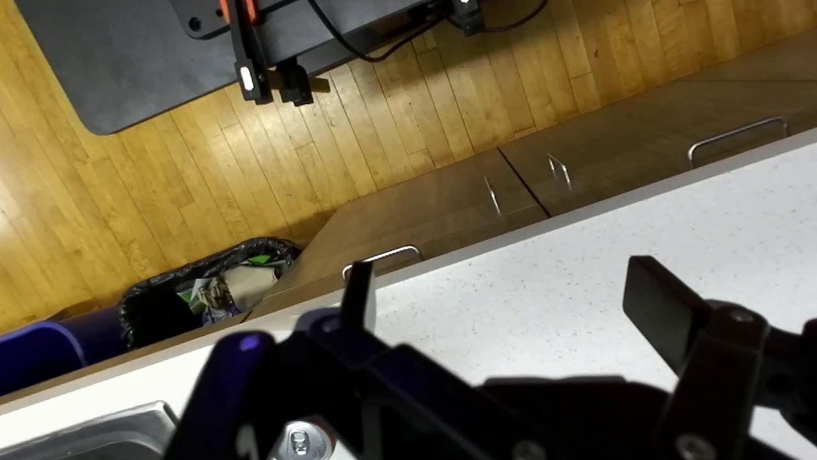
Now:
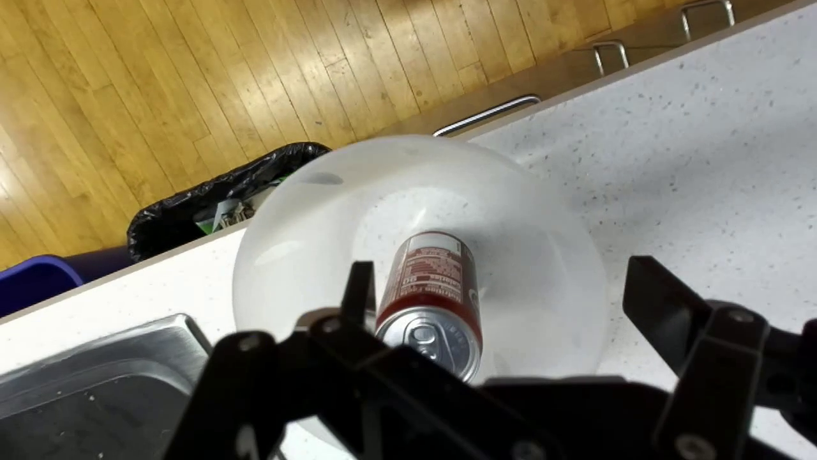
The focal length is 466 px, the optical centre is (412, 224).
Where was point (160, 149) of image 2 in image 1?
[149, 213]
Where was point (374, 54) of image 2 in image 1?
[338, 140]
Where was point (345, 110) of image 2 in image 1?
[312, 185]
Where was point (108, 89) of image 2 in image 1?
[105, 161]
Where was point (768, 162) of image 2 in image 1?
[528, 320]
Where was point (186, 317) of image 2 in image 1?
[164, 403]
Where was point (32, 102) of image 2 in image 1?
[36, 170]
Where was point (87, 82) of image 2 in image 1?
[87, 155]
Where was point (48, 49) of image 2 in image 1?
[54, 126]
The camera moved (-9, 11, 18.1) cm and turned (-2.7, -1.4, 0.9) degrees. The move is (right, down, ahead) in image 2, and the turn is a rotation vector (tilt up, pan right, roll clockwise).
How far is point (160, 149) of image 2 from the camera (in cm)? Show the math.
Match in image 1: (149, 213)
Lens distortion: small
Without the rotation = (149, 213) rotated by (2.7, 1.4, -0.9) degrees = (163, 195)
Disparity in y = 195 - 149 = 46 px
Pixels from centre = 195 - 224 = -29 px
Depth = (focal length × move down - pixels from centre × move ahead) / disparity = (466 × 11 - (-29) × 18.1) / 46 = (5126 - (-524.9)) / 46 = 5650.9 / 46 = 122.8 cm
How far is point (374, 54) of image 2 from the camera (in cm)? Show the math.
Match in image 1: (338, 140)
Lens distortion: small
Without the rotation = (338, 140) rotated by (2.7, 1.4, -0.9) degrees = (347, 119)
Disparity in y = 119 - 54 = 65 px
Pixels from centre = 119 - 224 = -105 px
Depth = (focal length × move down - pixels from centre × move ahead) / disparity = (466 × 11 - (-105) × 18.1) / 65 = (5126 - (-1900.5)) / 65 = 7026.5 / 65 = 108.1 cm
